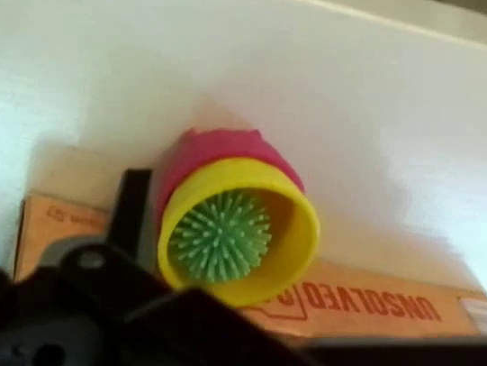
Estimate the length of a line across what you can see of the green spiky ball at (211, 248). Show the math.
True size ~ 4.0 cm
Edges: (184, 272), (261, 205)
Apparent size = sqrt((261 - 184)**2 + (272 - 205)**2) = 102 px
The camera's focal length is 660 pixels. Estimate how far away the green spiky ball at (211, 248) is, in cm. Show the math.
Distance from the camera = focal length * true size / apparent size = 660 * 4.0 / 102 = 25.9 cm
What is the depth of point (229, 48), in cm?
25.8
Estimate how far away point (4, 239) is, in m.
0.285
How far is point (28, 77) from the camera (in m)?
0.252
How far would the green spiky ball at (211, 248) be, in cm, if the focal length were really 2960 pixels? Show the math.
Distance from the camera = focal length * true size / apparent size = 2960 * 4.0 / 102 = 116.1 cm
